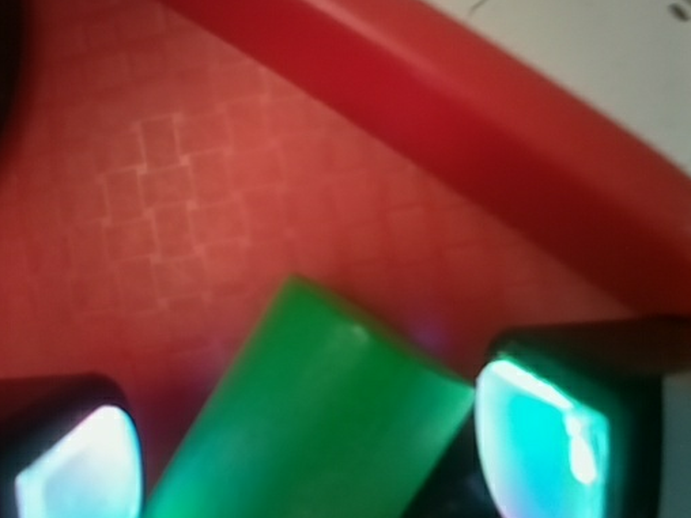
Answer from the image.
In camera coordinates, point (116, 50) has a depth of 7.8 centimetres.
The camera's distance to point (188, 41) comes out to 7.8 centimetres.
Point (514, 320) has a depth from the camera of 7.8 centimetres.
Point (336, 99) lies at roughly 7.5 centimetres from the camera.
The image puts point (641, 114) at a depth of 8.3 centimetres.
The distance separating point (188, 41) and point (355, 91) is roughly 3.4 centimetres.
